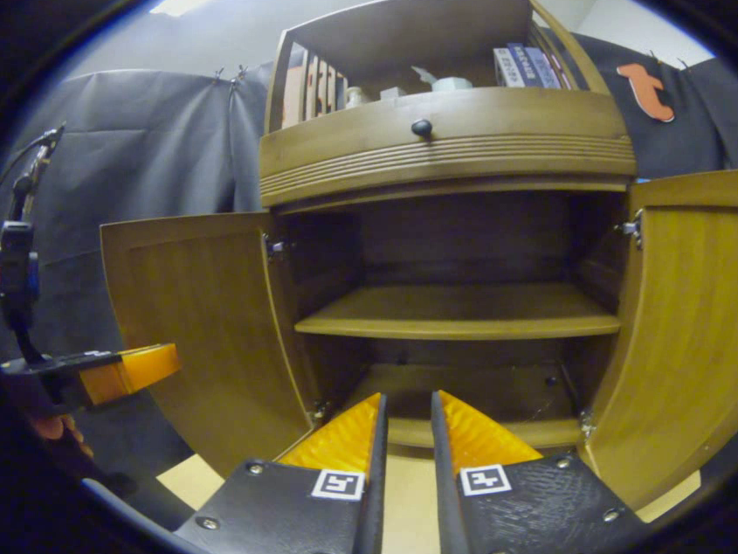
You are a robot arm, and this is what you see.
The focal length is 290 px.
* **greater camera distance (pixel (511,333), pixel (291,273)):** pixel (291,273)
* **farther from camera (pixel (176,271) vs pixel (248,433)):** pixel (248,433)
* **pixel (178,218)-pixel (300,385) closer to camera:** pixel (178,218)
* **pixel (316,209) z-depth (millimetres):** 435
